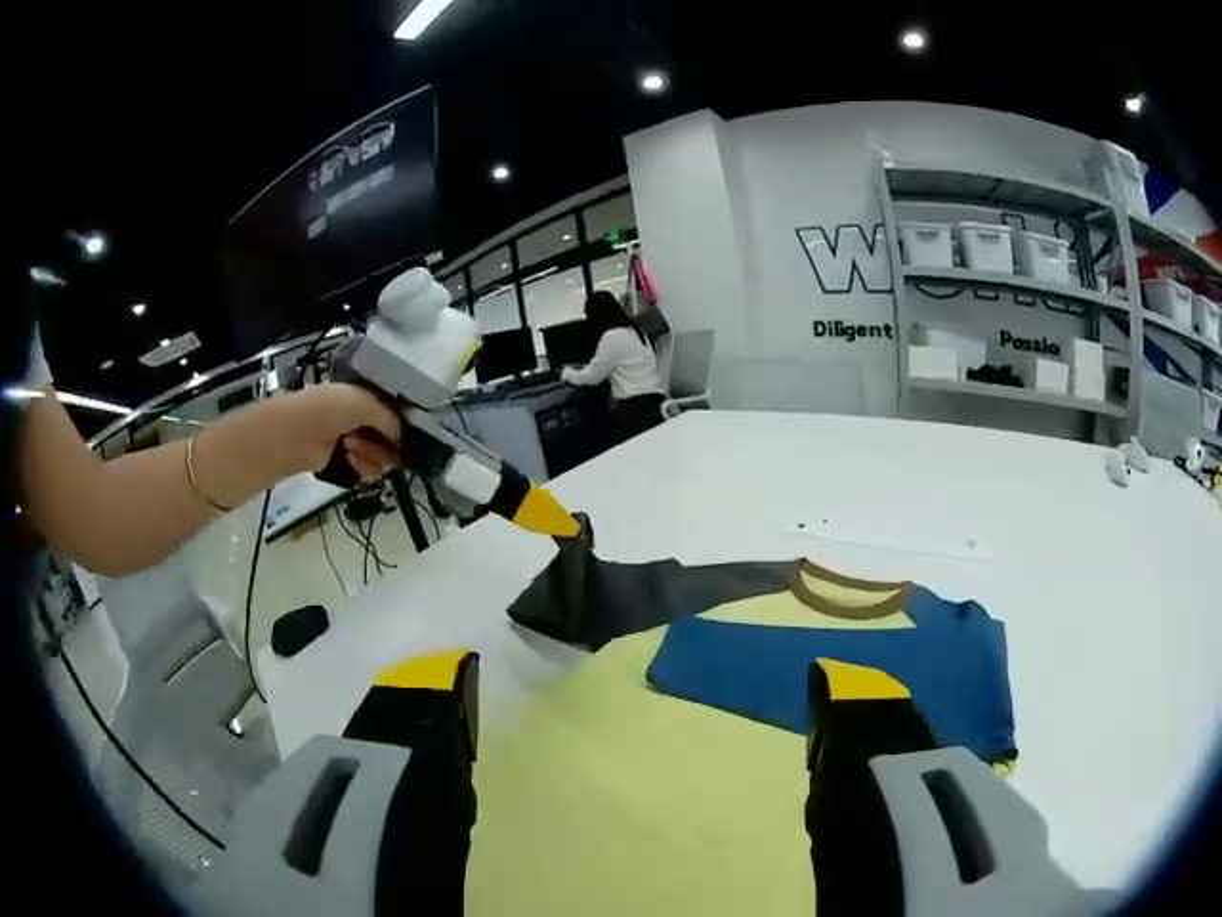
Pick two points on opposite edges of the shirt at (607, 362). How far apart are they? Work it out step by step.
True span ~ 35.6 cm
Edges: (602, 334), (615, 398)
Apparent span = sqrt((615 - 602)**2 + (398 - 334)**2) = 65 px
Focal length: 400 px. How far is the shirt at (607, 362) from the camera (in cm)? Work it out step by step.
Depth = focal length * true span / apparent span = 400 * 35.6 / 65 = 219.1 cm
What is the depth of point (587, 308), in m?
2.137
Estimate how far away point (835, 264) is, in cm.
205.2
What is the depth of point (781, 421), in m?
0.955
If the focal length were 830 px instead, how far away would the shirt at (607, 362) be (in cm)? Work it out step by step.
Depth = focal length * true span / apparent span = 830 * 35.6 / 65 = 454.6 cm
